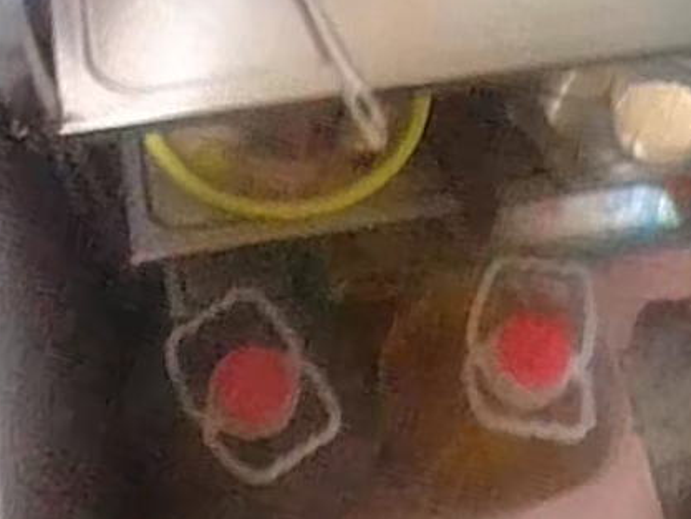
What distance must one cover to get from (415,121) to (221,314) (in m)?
0.255

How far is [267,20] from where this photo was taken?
1008 mm

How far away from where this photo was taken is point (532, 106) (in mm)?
1070

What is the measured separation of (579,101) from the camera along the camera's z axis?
106.5 centimetres

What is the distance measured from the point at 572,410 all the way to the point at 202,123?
44.2 centimetres

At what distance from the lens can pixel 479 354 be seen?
3.101 ft

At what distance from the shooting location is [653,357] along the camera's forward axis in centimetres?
145.1

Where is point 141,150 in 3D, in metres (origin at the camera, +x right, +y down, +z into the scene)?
(-0.189, -0.103, 0.932)

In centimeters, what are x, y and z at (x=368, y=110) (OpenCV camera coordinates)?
(1.7, -10.6, 70.5)

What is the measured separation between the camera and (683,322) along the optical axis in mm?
1449

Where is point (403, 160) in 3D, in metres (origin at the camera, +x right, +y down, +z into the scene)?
(0.056, -0.096, 0.957)

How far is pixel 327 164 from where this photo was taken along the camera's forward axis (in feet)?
3.302

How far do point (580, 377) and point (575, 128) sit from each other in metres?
0.277

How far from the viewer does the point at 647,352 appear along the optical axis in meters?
1.451

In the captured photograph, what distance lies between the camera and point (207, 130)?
95.1 cm
